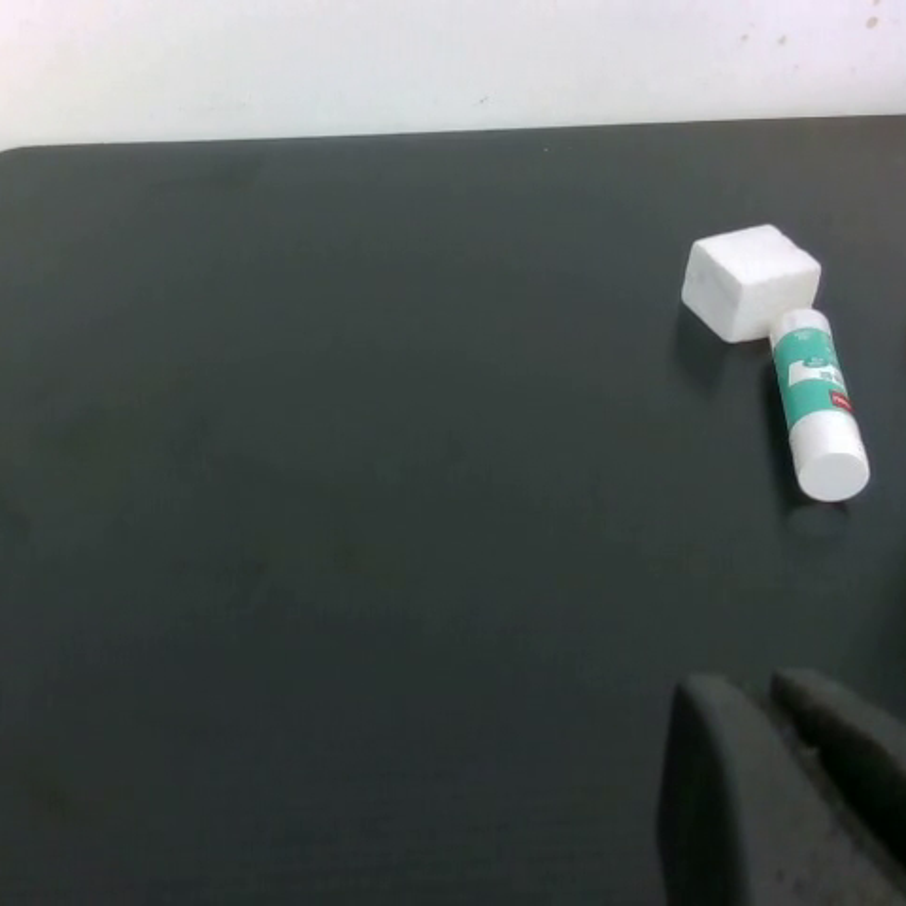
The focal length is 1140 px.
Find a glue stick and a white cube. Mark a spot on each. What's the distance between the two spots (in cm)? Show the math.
Glue stick: pixel (818, 402), depth ~ 37.4 cm
White cube: pixel (748, 280), depth ~ 41.8 cm
Difference across the image ~ 4.7 cm
Depth difference = 41.8 - 37.4 = 4.4 cm
Total distance = sqrt(difference across the image**2 + depth difference**2) = sqrt(4.7**2 + 4.4**2) = 6.4 cm
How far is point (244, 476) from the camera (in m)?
0.378
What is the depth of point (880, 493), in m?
0.361
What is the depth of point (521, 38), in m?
0.574
